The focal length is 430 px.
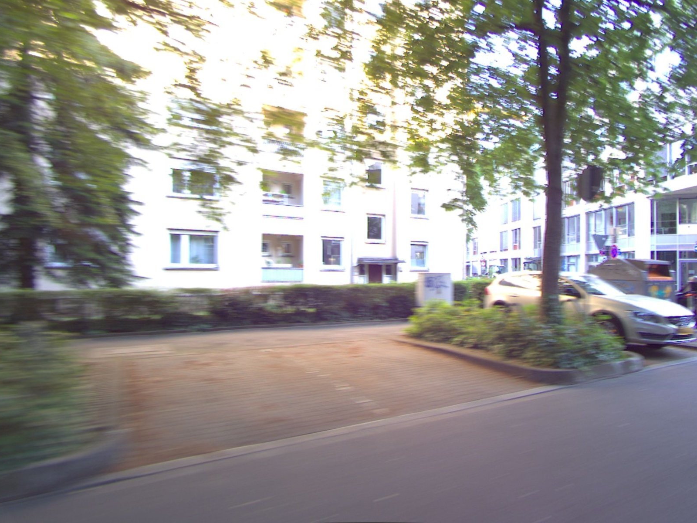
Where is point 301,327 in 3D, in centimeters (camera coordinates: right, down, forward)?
(-112, 153, 1039)

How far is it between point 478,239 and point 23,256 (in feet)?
175

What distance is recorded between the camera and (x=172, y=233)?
714 inches

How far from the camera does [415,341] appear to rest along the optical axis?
28.1ft

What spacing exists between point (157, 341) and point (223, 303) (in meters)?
2.35

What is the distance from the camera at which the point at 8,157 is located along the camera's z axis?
9641 millimetres

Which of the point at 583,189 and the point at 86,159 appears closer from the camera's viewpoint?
the point at 583,189

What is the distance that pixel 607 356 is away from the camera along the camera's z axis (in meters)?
6.43

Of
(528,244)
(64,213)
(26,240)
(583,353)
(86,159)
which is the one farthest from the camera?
(528,244)

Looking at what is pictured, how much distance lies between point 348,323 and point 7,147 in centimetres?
825

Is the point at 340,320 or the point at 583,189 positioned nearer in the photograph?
the point at 583,189

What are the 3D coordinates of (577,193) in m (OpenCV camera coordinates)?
(4.01, -1.15, 7.28)

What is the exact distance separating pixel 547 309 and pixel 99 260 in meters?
11.3

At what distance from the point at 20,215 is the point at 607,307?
500 inches

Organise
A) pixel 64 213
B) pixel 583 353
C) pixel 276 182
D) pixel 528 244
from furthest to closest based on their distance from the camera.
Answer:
pixel 528 244 → pixel 276 182 → pixel 64 213 → pixel 583 353

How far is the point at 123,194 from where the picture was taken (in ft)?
40.6

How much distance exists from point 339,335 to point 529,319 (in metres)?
4.06

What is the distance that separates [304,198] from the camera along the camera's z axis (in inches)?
796

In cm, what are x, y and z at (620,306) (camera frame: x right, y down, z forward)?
(513, 81, 776)

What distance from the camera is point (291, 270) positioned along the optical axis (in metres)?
19.9

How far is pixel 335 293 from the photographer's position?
12.2 metres

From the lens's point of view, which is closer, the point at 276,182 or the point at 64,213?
the point at 64,213

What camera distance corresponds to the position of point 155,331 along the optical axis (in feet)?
31.6
